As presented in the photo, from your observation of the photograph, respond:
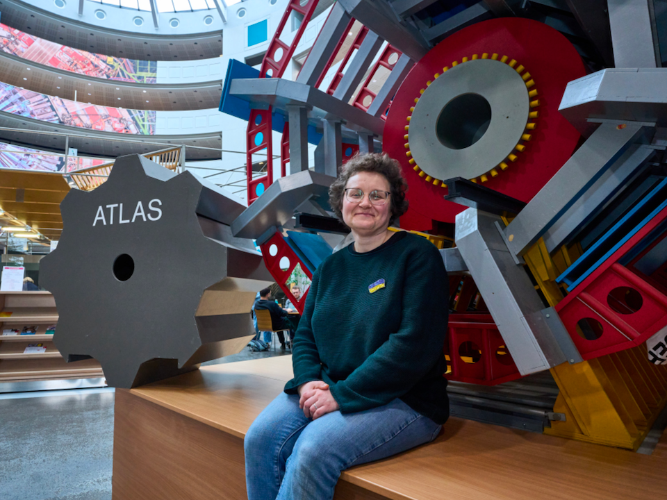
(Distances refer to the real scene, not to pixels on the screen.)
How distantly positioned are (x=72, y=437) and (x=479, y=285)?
134 inches

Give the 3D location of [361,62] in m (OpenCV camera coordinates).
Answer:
(0.13, -0.92, 2.20)

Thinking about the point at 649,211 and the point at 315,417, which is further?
the point at 649,211

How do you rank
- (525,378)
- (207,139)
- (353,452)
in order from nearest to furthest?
(353,452), (525,378), (207,139)

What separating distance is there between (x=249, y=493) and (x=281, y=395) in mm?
278

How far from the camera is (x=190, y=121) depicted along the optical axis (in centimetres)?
2032

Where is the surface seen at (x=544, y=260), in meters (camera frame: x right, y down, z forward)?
(0.63, 0.03, 1.44)

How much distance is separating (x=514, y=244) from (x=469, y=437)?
1.94ft

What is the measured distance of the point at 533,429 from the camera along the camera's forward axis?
1456 millimetres

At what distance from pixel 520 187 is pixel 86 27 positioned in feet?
80.9

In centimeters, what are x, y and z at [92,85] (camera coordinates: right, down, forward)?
(-1183, -806, 2035)

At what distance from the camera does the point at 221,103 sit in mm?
2068

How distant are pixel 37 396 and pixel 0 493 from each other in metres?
3.00

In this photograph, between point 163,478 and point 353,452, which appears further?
point 163,478

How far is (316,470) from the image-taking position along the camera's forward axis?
3.47 ft

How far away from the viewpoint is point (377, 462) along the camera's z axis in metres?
1.15

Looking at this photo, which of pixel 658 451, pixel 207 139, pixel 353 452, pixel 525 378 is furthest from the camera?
pixel 207 139

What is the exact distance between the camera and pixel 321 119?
7.08 ft

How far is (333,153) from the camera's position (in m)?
2.12

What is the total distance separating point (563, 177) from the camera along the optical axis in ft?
4.49

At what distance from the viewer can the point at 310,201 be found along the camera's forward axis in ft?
6.78

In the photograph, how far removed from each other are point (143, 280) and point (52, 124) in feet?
68.3

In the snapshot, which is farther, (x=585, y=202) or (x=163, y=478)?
(x=163, y=478)
